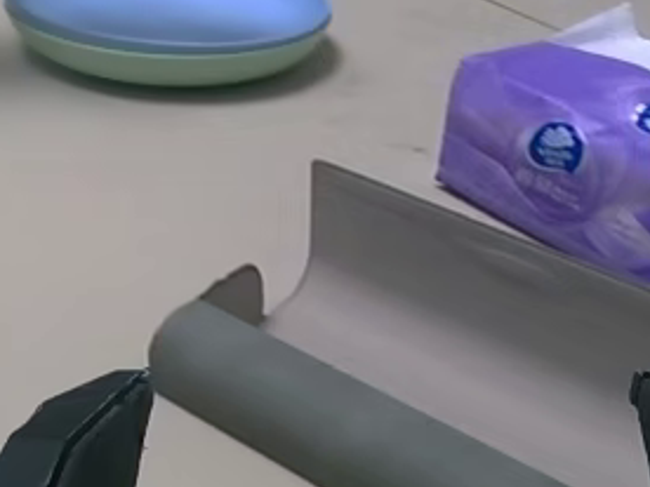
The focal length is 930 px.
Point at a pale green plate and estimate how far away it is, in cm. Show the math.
Position in the image: (137, 69)
Edges: (32, 51), (298, 61)
Apparent span = √((298 − 32)² + (61 − 51)²) = 266 px
True span ≈ 14.6 cm
Depth = focal length × true span ÷ apparent span = 930 × 14.6 ÷ 266 = 51.0 cm
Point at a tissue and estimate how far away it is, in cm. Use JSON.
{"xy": [620, 147], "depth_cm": 35.1}
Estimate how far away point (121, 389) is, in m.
0.113
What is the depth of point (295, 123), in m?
0.482
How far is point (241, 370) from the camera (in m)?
0.275
